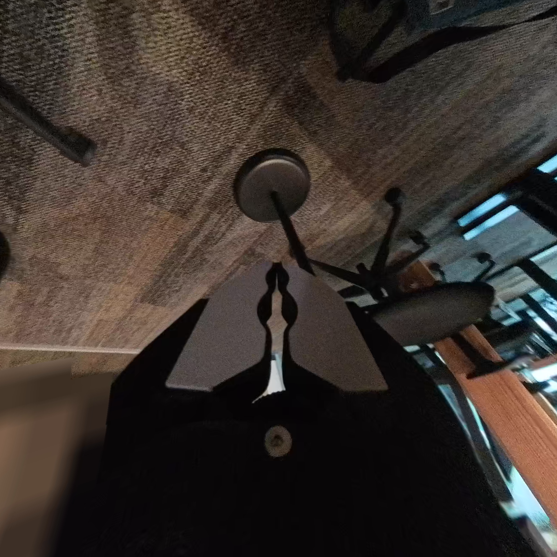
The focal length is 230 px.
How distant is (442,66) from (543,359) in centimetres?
272.8

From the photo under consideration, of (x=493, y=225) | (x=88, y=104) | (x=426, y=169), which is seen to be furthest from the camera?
(x=493, y=225)

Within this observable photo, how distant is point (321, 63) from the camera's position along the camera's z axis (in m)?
0.52

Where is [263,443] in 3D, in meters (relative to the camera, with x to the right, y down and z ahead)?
(-0.003, 0.035, 0.050)

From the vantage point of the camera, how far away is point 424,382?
67 millimetres

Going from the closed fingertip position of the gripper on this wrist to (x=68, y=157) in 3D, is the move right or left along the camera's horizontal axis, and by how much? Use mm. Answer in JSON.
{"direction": "left", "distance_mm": 449}

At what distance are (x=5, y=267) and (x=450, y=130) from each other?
108.7 centimetres

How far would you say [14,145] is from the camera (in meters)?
0.50

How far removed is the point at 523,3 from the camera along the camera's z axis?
0.53m

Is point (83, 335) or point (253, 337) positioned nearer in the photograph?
point (253, 337)

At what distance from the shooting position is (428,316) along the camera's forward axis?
0.77 meters

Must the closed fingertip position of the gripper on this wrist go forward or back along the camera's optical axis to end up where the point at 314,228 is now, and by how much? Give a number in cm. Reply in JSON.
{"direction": "forward", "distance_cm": 78.4}

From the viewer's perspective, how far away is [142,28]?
0.42 m

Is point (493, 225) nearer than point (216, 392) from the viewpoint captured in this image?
No

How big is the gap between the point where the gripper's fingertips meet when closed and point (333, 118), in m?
0.65

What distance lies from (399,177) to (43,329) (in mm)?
1555

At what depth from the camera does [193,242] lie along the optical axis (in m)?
0.83

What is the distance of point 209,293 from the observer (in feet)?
3.58

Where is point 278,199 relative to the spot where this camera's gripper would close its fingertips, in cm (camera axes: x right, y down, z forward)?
(0.0, -22.2, 54.1)

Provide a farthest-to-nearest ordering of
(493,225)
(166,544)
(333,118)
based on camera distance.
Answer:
(493,225) → (333,118) → (166,544)

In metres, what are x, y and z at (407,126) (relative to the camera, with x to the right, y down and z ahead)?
(0.381, -0.449, 0.691)

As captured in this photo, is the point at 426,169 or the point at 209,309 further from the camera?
the point at 426,169

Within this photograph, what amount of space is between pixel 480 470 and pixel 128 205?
0.81 meters

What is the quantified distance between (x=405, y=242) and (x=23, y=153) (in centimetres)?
136.4

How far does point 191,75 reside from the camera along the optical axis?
483 millimetres

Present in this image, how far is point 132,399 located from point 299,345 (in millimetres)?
49

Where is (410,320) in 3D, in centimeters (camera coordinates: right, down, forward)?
(42.7, 13.4, 75.4)
